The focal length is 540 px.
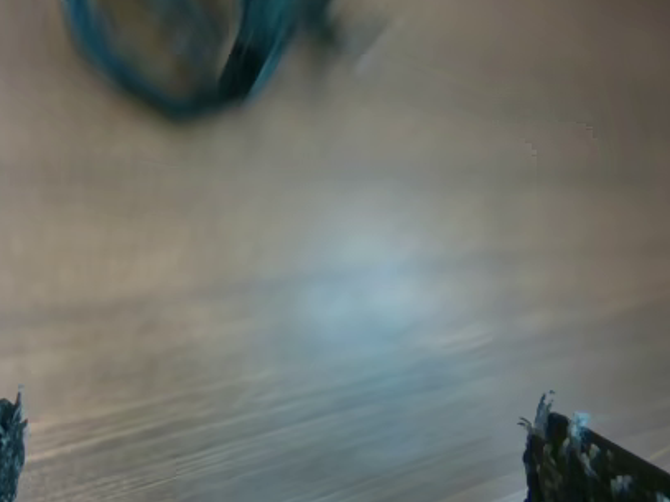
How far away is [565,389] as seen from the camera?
1.278 ft

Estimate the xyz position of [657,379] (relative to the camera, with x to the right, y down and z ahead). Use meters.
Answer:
(0.262, 0.105, 0.462)

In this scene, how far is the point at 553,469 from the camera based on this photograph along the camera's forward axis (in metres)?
0.093

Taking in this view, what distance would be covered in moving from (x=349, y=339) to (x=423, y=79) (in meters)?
0.166

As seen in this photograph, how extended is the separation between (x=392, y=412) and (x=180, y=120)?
0.190 m

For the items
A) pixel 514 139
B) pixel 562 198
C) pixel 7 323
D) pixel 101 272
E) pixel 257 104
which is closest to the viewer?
pixel 7 323

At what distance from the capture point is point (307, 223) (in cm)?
27.6

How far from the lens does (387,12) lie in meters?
0.321

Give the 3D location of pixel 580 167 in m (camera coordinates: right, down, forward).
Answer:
(0.185, -0.064, 0.423)

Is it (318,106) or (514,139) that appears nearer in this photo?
(318,106)

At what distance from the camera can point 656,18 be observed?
51.3 centimetres

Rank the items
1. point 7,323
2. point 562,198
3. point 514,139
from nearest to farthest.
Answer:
point 7,323 < point 514,139 < point 562,198

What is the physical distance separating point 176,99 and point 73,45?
4.9 centimetres

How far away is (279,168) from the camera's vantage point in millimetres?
269

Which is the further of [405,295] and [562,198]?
[562,198]

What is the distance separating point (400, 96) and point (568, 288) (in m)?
0.192

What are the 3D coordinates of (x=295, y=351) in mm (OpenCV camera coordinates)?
(-20, 50, 266)

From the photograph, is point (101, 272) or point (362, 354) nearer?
point (101, 272)

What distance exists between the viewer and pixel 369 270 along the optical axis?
0.297 m

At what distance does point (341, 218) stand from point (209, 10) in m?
0.123

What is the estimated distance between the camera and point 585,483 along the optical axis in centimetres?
8.4

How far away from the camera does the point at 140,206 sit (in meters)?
0.227

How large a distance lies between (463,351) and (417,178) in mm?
109
